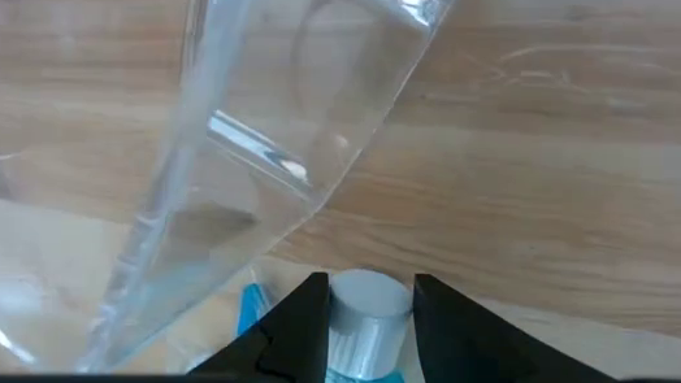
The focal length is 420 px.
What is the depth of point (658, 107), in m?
0.086
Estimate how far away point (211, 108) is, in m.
0.124
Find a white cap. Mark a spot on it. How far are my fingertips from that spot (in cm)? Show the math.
Where the fingertips would meet: at (372, 289), depth: about 10.9 cm
White cap: at (371, 296), depth: about 10.6 cm
Ahead = object depth - fingertip depth = 10.6 - 10.9 = -0.3 cm
Right of the fingertips: about -0.1 cm
Down from the fingertips: about 0.1 cm
Straight-line distance = sqrt(ahead^2 + right^2 + down^2) = sqrt((-0.3)^2 + (-0.1)^2 + 0.1^2) = 0.3 cm
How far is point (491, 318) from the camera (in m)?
0.078
